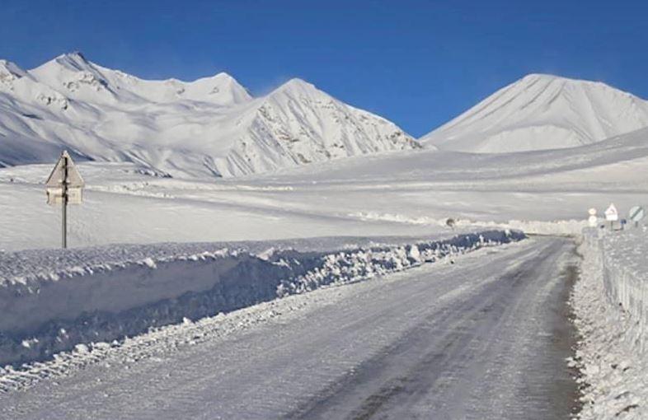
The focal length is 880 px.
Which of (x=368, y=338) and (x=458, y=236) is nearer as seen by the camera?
(x=368, y=338)

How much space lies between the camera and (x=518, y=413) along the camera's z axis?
8.16 m

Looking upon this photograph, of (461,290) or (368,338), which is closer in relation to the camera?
(368,338)

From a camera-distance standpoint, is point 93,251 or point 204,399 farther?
point 93,251

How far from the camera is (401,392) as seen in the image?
29.1 feet

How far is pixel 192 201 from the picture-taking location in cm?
6738

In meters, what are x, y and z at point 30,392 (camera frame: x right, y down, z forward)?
(-2.87, 1.78, 8.59)

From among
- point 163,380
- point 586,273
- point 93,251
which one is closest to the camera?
point 163,380

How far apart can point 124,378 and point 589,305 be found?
10348 mm

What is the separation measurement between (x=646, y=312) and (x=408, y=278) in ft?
40.2

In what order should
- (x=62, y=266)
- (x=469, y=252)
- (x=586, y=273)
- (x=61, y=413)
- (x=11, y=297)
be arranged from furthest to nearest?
(x=469, y=252), (x=586, y=273), (x=62, y=266), (x=11, y=297), (x=61, y=413)

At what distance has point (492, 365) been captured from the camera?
34.4 feet

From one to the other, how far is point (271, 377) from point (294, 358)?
1129 mm

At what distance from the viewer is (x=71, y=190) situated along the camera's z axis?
16734 mm

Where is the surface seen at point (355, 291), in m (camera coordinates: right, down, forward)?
(0.70, 1.78, 19.30)

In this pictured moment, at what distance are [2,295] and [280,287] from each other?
339 inches

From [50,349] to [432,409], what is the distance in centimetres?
515

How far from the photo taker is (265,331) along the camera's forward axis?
1278 cm

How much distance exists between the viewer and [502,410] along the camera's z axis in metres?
8.25

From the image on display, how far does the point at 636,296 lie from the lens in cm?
1183

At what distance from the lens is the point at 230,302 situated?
642 inches

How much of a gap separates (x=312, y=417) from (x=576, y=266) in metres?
22.2

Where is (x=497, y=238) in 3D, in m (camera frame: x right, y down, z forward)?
(9.90, 1.62, 50.19)
